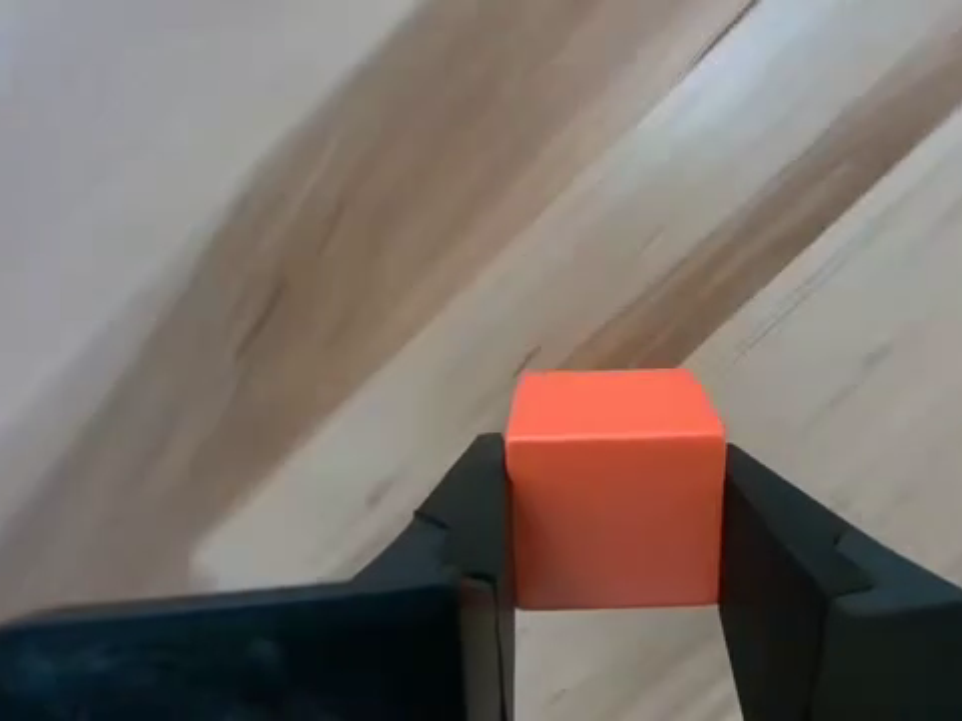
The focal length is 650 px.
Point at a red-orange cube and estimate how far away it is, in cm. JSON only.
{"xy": [616, 431], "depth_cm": 8.9}
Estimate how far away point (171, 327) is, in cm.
12.2
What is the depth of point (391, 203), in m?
0.12
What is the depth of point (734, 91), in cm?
12.4
